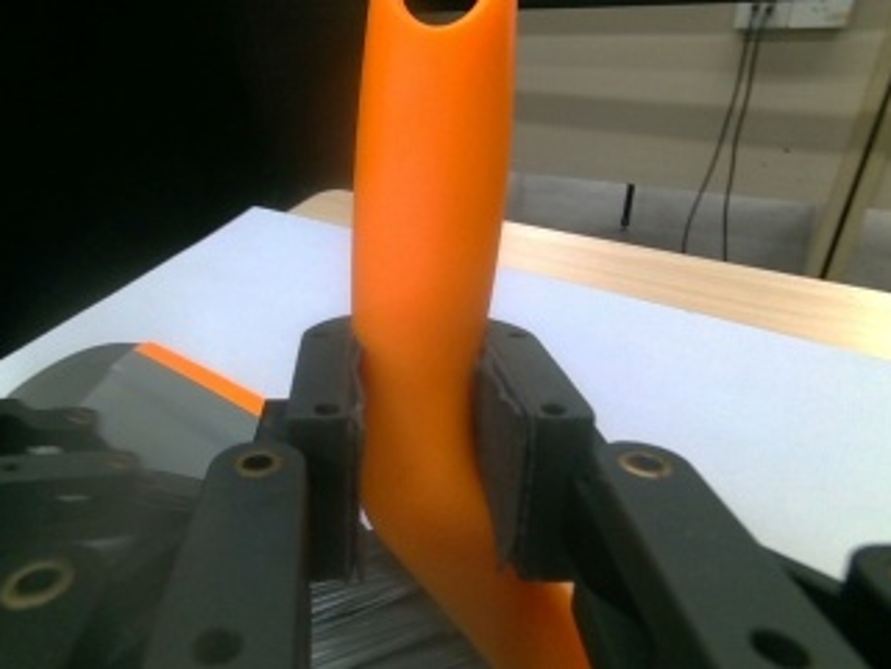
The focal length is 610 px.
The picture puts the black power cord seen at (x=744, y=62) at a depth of 113.1cm.
